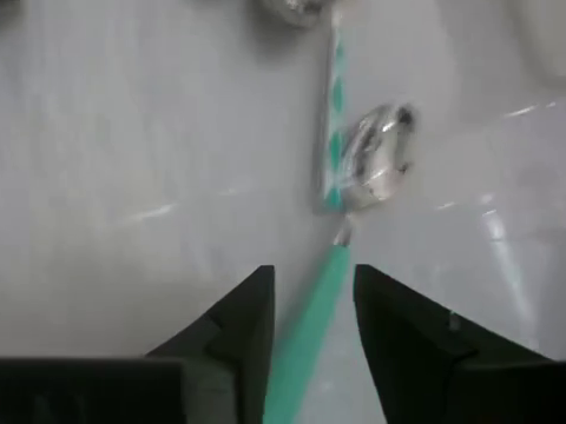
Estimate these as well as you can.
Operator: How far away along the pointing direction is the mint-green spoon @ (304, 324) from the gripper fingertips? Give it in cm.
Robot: 3.8 cm ahead.
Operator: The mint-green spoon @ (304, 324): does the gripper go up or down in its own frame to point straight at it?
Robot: Move the gripper down.
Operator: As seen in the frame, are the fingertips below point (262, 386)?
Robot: No.
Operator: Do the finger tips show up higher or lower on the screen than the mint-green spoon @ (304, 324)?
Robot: In the image, the finger tips appear higher than the mint-green spoon @ (304, 324).
